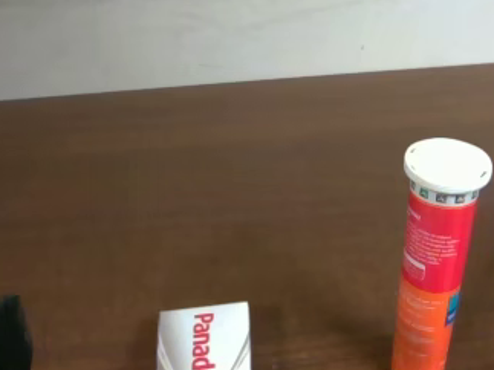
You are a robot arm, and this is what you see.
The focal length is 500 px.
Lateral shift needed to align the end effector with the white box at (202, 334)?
Probably 0.037 metres to the left.
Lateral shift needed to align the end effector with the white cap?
Probably 0.071 metres to the right.
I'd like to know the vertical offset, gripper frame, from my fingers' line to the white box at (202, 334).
Looks like 0.133 metres down.
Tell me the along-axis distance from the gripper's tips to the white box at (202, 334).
0.120 metres or so.
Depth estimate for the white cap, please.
Looks like 0.200 metres.
